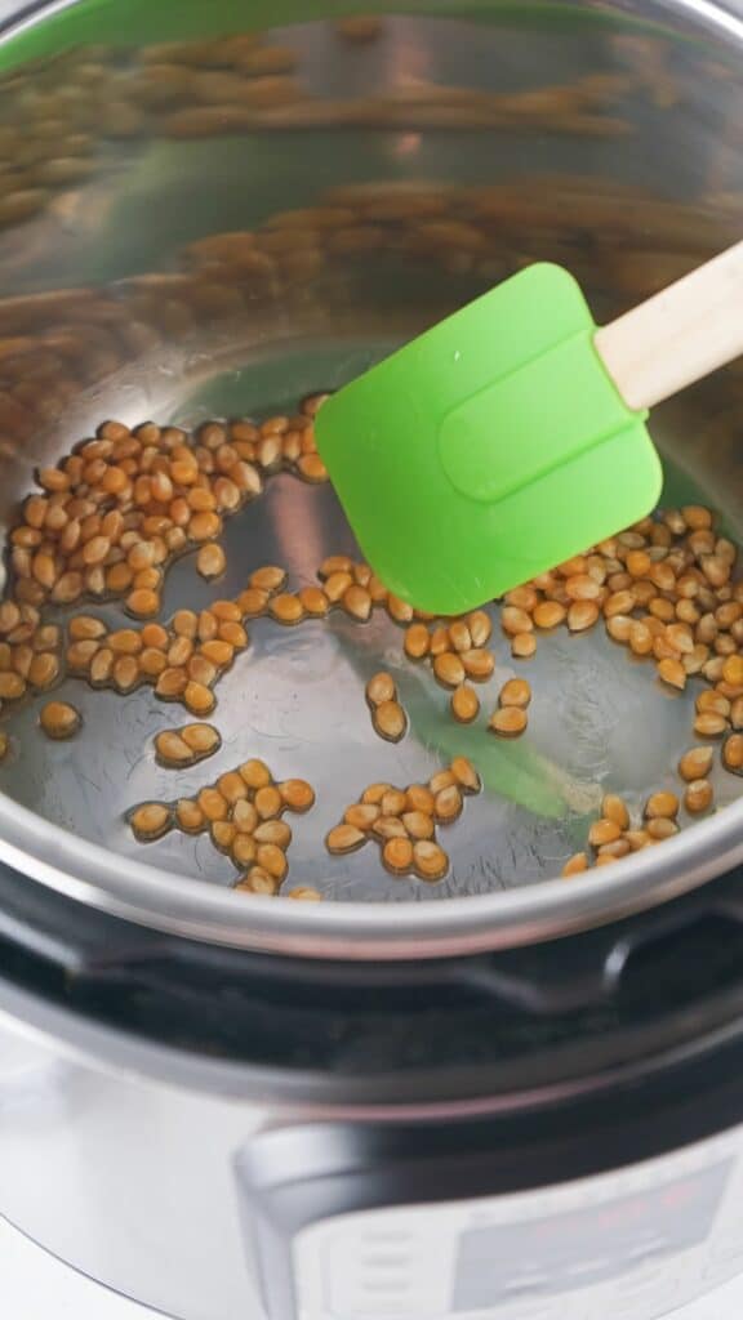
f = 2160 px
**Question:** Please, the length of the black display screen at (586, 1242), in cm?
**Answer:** 5.7 cm

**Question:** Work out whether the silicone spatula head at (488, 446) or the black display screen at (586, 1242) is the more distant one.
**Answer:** the silicone spatula head

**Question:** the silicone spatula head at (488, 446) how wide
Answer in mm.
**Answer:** 68 mm

